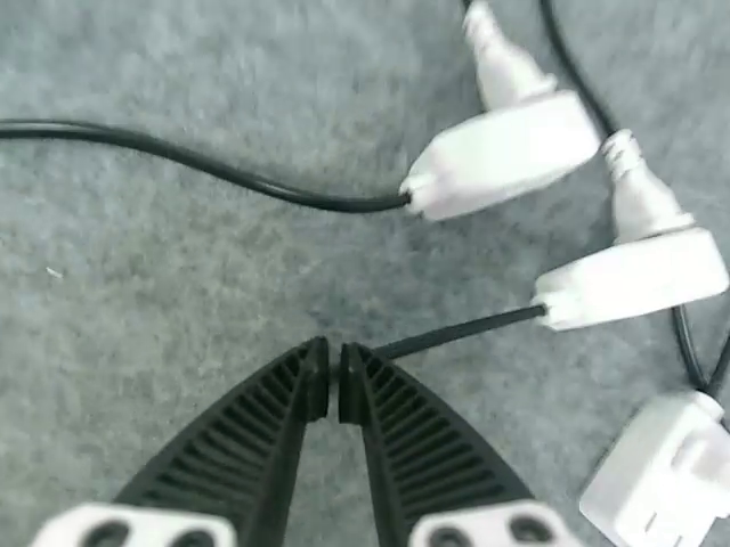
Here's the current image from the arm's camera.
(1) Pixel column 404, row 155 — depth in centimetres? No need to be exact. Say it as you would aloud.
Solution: seventeen centimetres
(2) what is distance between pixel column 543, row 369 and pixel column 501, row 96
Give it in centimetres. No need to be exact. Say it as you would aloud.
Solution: nine centimetres
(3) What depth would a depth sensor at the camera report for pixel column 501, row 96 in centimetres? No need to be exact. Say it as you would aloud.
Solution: sixteen centimetres
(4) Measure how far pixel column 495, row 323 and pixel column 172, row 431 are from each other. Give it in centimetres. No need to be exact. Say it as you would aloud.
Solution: ten centimetres
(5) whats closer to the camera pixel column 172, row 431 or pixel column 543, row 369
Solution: pixel column 172, row 431
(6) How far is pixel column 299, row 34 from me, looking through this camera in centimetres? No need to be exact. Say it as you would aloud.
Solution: sixteen centimetres
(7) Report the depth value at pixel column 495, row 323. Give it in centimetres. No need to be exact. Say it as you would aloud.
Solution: sixteen centimetres
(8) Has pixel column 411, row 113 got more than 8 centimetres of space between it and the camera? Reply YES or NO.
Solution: YES
